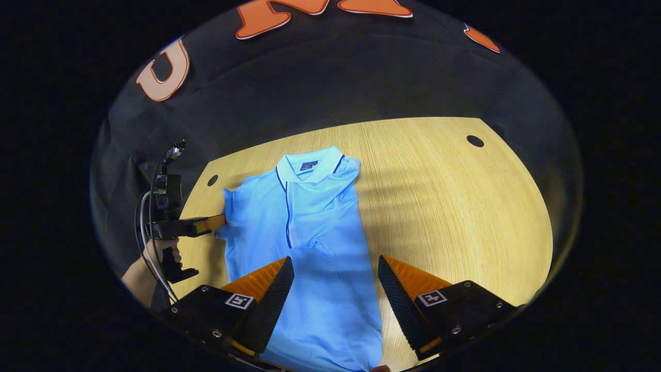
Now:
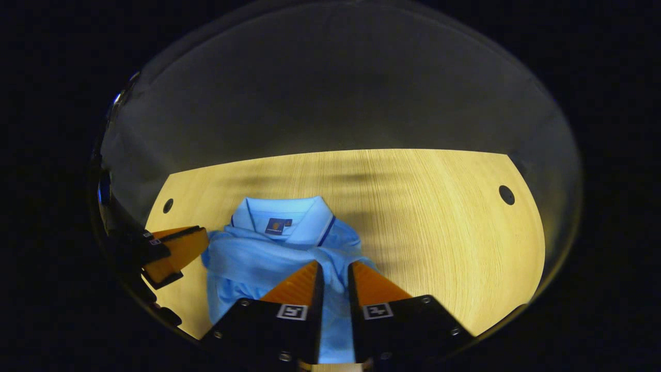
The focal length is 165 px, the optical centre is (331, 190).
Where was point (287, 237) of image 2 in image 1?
[313, 169]
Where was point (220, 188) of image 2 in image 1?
[261, 159]
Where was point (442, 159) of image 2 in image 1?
[417, 124]
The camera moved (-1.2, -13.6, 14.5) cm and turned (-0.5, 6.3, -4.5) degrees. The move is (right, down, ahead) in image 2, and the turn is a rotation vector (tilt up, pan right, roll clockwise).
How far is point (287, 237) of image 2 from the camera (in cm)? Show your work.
In image 1: (313, 169)
Lens distortion: too large to triangulate
Depth ≈ 23.5 cm
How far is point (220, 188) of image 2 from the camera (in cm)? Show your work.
In image 1: (261, 159)
Lens distortion: too large to triangulate
Depth ≈ 32.6 cm
